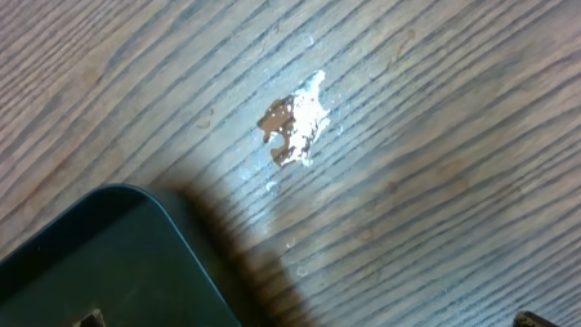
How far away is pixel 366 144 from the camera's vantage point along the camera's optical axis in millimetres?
196

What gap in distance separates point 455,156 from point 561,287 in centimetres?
7.9

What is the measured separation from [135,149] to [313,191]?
0.093 metres

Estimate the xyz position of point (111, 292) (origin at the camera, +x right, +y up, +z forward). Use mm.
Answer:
(-94, -69, 221)

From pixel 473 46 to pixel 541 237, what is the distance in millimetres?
92

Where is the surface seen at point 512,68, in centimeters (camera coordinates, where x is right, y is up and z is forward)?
(9.9, 4.2, 18.3)

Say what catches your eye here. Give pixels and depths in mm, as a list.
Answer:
- narrow black tray [90,285]: 222 mm
- brown spill [294,124]: 201 mm

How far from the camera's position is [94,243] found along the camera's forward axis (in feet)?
0.720

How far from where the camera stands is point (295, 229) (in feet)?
0.670

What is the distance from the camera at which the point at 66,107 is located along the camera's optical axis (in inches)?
8.64

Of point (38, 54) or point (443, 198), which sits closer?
point (443, 198)

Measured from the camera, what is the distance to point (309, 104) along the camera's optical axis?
0.199 metres

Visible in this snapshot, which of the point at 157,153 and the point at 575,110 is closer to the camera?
the point at 575,110

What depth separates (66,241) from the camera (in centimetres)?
20.9

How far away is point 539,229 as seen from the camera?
186 mm

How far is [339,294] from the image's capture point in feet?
0.666

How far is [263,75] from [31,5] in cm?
12.6
